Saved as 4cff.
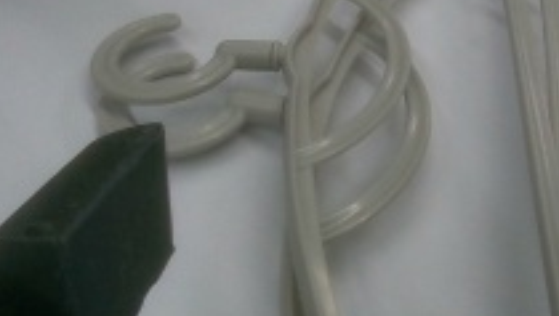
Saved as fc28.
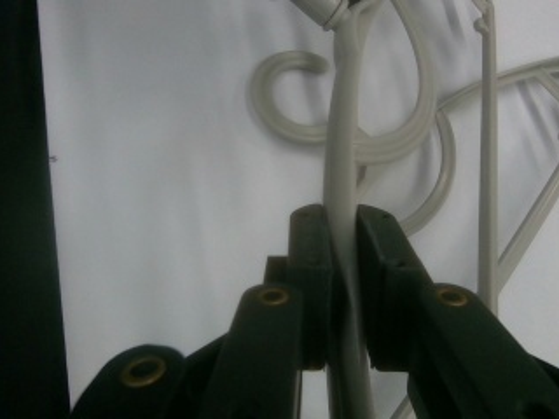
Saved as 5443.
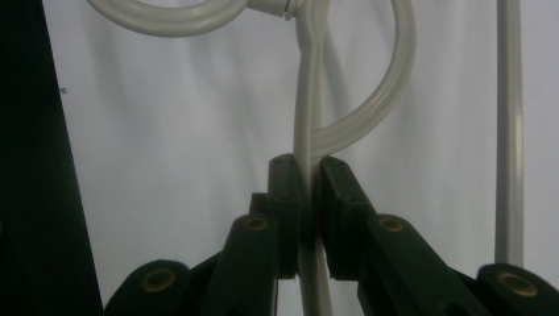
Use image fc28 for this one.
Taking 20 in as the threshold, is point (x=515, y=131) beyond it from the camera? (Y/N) N
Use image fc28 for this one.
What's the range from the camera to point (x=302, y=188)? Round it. Maybe 9 in.
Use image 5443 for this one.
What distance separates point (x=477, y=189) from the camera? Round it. It's 7 in away.
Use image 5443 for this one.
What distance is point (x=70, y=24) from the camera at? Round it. About 6 in from the camera.
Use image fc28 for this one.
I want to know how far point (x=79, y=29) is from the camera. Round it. 8 in from the camera.
